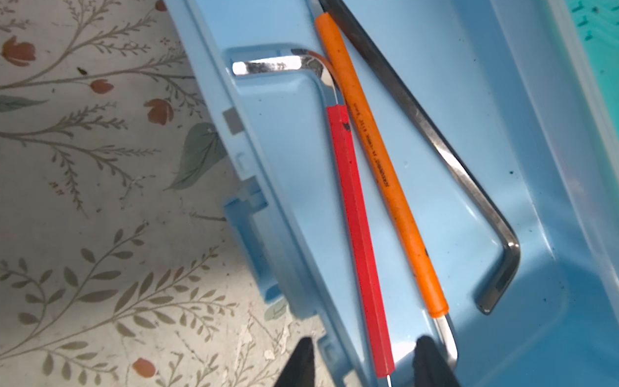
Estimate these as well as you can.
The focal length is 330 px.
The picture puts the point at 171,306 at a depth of 16cm.
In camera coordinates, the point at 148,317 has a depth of 16cm.
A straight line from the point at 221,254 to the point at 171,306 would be 3cm long.
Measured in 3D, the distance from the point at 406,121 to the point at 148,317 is 15cm.
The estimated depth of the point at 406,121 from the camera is 18cm.
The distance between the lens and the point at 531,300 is 19cm.
